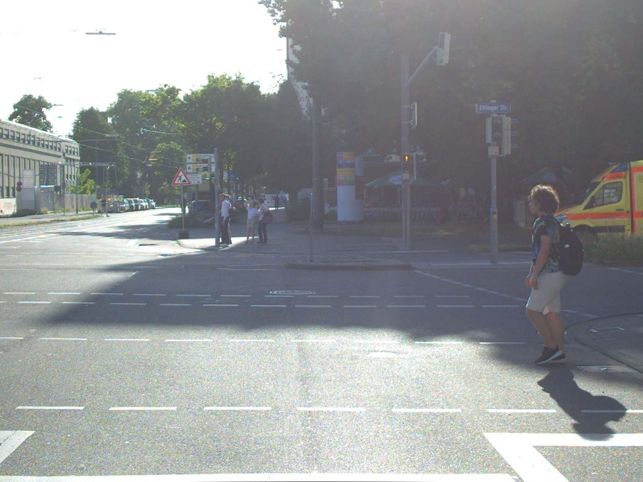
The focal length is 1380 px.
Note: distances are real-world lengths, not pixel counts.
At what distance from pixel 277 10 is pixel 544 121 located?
14535mm

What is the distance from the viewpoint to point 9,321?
17.8 m

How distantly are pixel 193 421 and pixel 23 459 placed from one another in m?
1.87

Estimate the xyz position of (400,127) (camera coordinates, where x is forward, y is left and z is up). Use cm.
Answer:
(4946, -282, 404)

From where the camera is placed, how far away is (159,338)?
15853 millimetres

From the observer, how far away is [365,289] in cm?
2406

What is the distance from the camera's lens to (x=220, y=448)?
28.6 feet

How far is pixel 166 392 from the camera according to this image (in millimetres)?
11444

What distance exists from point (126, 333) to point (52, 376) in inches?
154

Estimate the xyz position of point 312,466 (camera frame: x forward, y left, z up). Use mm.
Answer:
(8279, 53, -1345)

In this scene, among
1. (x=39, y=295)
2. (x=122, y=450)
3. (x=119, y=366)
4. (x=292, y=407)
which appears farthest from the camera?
(x=39, y=295)

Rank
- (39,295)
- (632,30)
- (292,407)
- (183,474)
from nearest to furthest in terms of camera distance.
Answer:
(183,474) → (292,407) → (39,295) → (632,30)

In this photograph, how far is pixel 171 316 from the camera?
1889 centimetres

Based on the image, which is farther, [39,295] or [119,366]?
[39,295]

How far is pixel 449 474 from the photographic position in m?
8.01

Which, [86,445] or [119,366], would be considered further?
[119,366]

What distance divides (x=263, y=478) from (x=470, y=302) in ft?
46.1

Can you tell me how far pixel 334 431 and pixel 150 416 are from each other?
4.82 feet

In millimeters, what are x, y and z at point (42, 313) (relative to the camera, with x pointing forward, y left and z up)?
(18988, 3855, -1000)

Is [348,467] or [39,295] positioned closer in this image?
[348,467]

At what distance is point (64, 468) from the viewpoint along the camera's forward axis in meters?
8.16

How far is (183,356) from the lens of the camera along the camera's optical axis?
1418cm

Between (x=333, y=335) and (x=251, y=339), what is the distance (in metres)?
1.09
